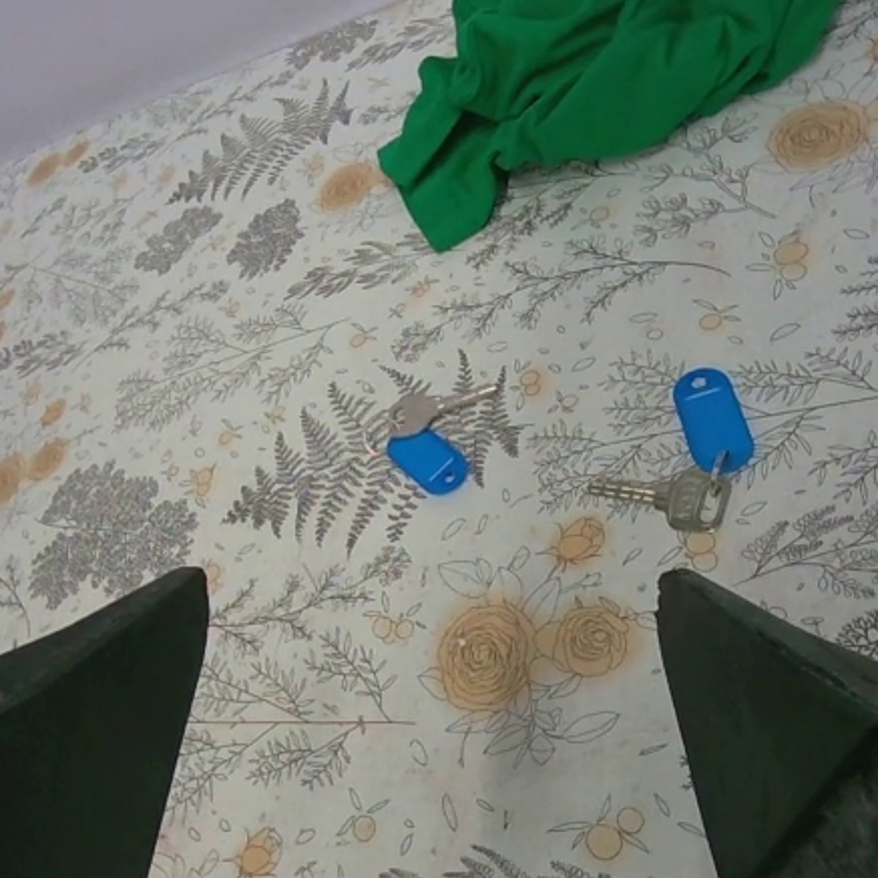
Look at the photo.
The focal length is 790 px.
Q: I need the distance between the fingertips and the blue tag at [712, 416].
A: 0.184 m
